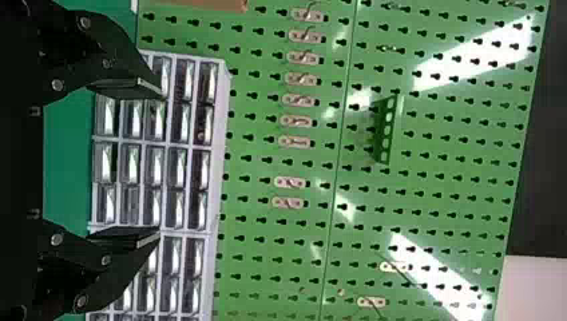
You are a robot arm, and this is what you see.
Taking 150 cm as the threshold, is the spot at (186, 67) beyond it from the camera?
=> No
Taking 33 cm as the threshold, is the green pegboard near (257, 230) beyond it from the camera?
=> Yes
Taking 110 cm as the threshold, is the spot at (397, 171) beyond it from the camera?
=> No
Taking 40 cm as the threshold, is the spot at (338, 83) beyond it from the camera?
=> Yes
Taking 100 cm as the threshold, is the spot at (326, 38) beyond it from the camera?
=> No
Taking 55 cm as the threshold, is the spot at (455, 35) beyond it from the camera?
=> Yes
